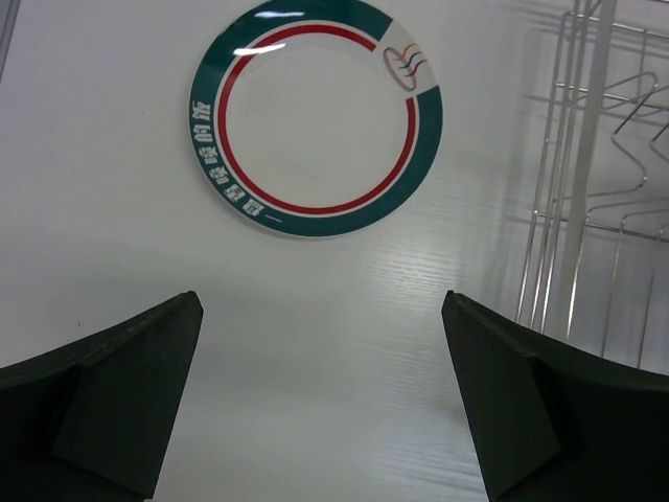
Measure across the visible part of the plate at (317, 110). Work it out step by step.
Real size ≈ 20.0 cm
Edges: (189, 118), (442, 118)
Size in pixels = 442 − 189 = 253 px
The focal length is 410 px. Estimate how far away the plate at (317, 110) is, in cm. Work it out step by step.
Depth = focal length × real size ÷ size in pixels = 410 × 20.0 ÷ 253 = 32.4 cm
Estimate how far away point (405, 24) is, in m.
0.347
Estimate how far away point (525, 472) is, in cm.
8.9
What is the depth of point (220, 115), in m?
0.325
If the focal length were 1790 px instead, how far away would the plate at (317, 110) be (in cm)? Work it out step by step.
Depth = focal length × real size ÷ size in pixels = 1790 × 20.0 ÷ 253 = 141.5 cm
